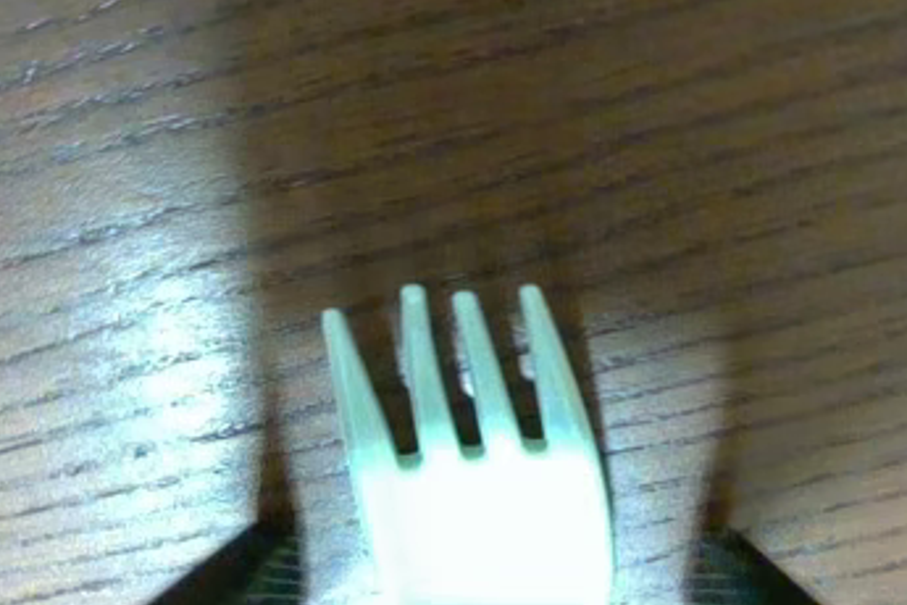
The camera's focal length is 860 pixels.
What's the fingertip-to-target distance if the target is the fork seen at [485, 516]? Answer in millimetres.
10 millimetres
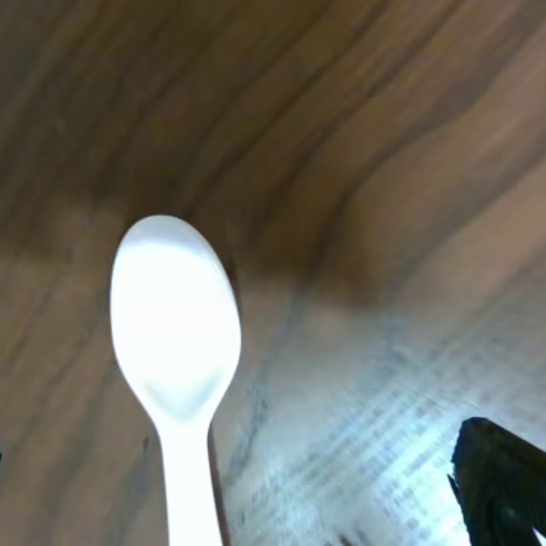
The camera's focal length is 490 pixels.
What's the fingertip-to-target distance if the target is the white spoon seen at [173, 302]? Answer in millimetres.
43 millimetres
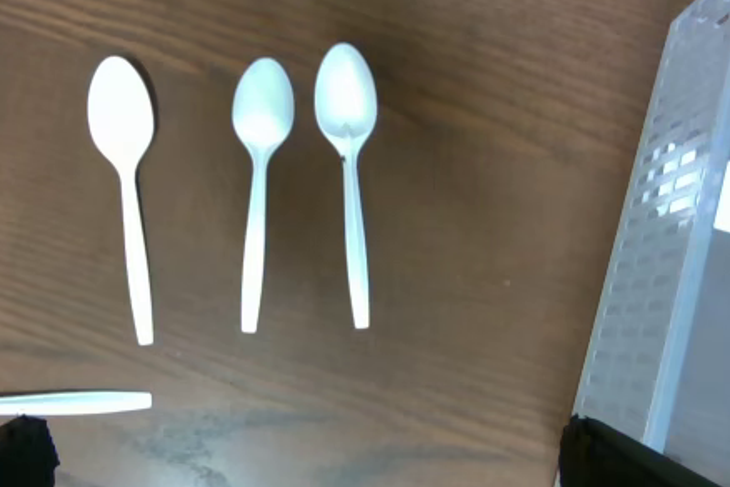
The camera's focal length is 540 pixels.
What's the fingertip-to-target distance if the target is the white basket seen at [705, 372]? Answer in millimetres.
331 millimetres
